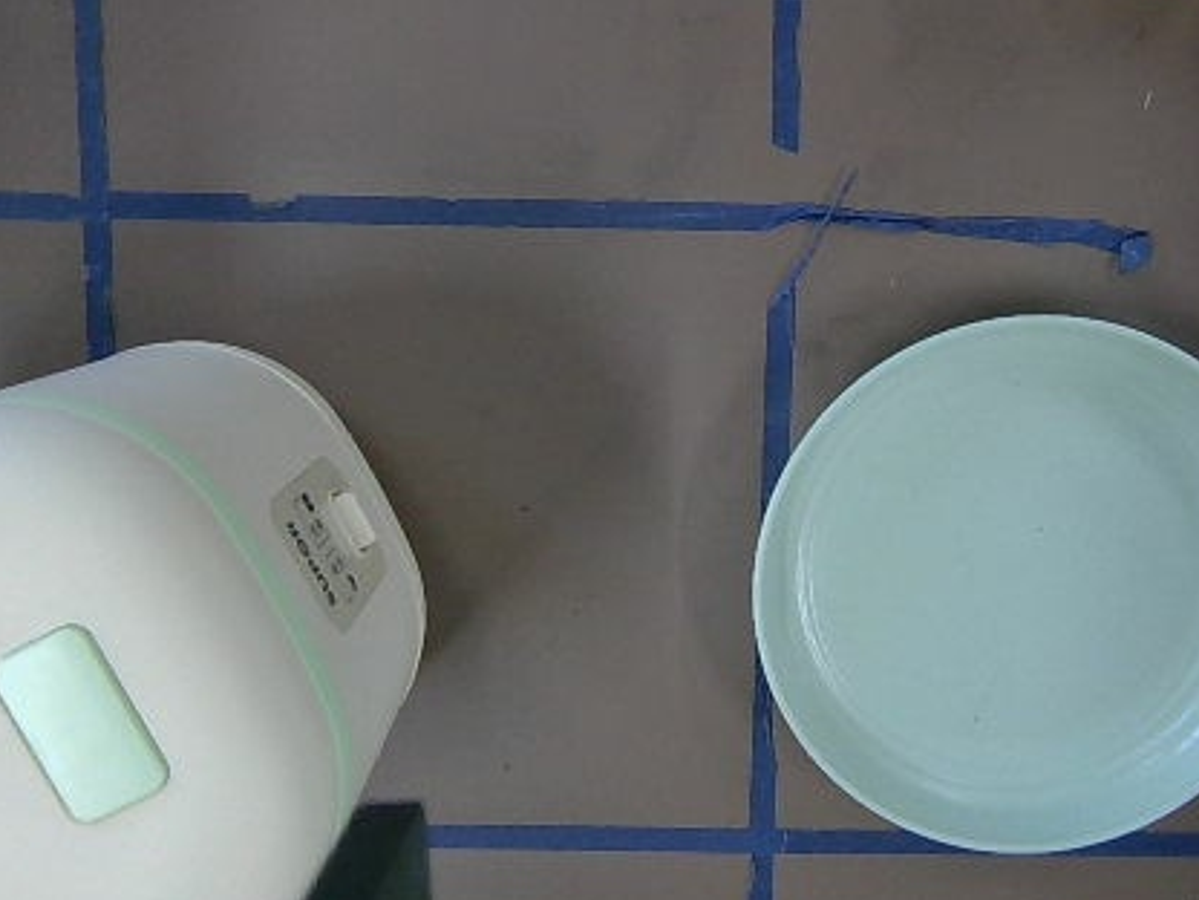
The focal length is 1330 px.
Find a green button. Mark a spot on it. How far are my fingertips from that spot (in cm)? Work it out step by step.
Where the fingertips would meet: at (828, 832), depth ≈ 16.0 cm
Green button: at (70, 708), depth ≈ 30.9 cm
Ahead = object depth - fingertip depth = 30.9 - 16.0 = 14.9 cm
Right of the fingertips ≈ -16.6 cm
Down from the fingertips ≈ 2.8 cm
Straight-line distance = √(ahead² + right² + down²) = √(14.9² + (-16.6)² + 2.8²) = 22.5 cm
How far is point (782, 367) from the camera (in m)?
0.488
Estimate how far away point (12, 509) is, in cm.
30.9
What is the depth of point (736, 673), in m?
0.505
